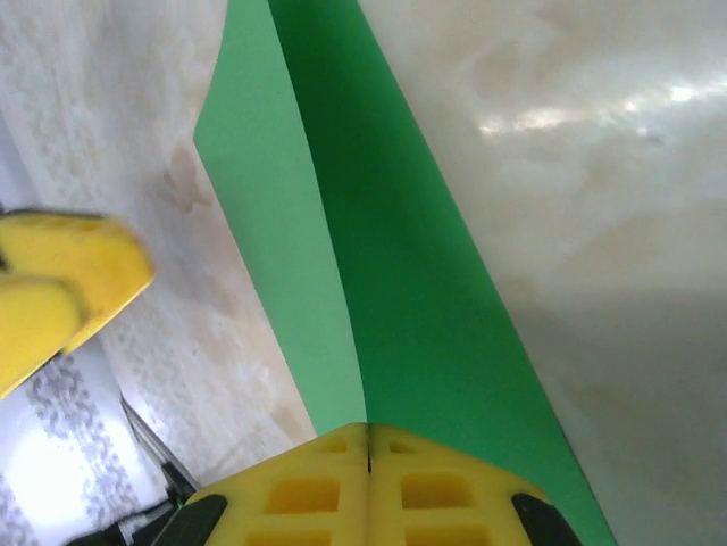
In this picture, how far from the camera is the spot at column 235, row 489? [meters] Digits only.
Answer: 0.065
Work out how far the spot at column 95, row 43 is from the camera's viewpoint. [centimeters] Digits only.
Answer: 21.0
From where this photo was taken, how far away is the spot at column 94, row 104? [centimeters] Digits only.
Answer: 24.7
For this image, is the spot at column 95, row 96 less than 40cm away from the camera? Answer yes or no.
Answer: Yes
